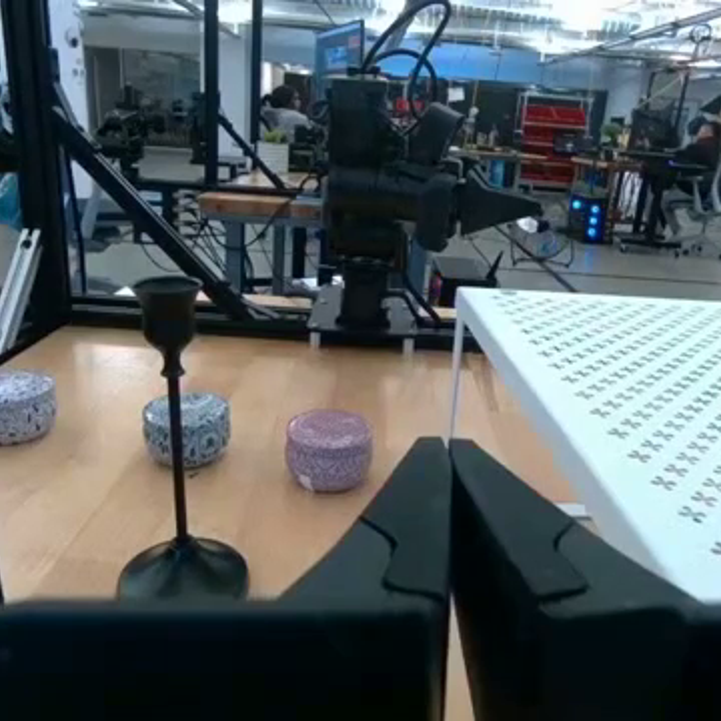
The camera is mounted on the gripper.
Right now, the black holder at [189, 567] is 27.8 centimetres from the gripper tips.
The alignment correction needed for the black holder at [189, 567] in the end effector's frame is 11.7 centimetres left and 17.0 centimetres down.
